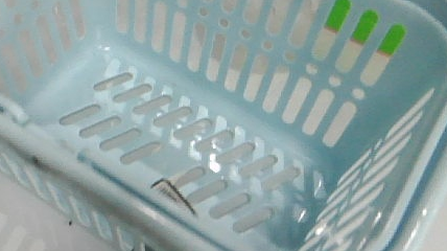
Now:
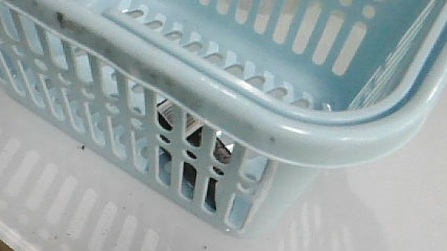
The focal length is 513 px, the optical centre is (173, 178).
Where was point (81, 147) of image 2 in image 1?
[69, 223]
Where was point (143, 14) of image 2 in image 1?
[132, 77]
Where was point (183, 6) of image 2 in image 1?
[173, 69]
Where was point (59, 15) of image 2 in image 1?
[34, 159]
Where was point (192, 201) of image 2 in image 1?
out of view
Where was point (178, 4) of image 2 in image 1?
[167, 67]
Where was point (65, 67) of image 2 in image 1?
hidden
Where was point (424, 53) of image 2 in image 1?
[405, 193]
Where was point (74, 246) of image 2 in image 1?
out of view
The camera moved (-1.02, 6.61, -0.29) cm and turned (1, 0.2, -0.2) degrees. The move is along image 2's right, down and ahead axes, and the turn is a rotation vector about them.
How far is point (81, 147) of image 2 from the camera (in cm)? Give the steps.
Match in image 1: (69, 223)
Lens distortion: small
Without the rotation = (69, 223) rotated by (-1, -0.2, 0.2) degrees = (67, 232)
Parallax in y = 232 - 147 = 85 px
Pixels from centre = 232 - 178 = 54 px
Depth = (focal length * move down - pixels from centre * move ahead) / parallax = (513 * 6.61 - 54 * (-0.29)) / 85 = (3390.93 - (-15.66)) / 85 = 3406.59 / 85 = 40.1 cm
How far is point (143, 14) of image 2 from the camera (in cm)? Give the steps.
Match in image 1: (132, 77)
Lens distortion: small
Without the rotation = (132, 77) rotated by (-1, -0.2, 0.2) degrees = (131, 86)
Parallax in y = 86 - 14 = 72 px
Pixels from centre = 86 - 178 = -92 px
Depth = (focal length * move down - pixels from centre * move ahead) / parallax = (513 * 6.61 - (-92) * (-0.29)) / 72 = (3390.93 - 26.68) / 72 = 3364.25 / 72 = 46.7 cm
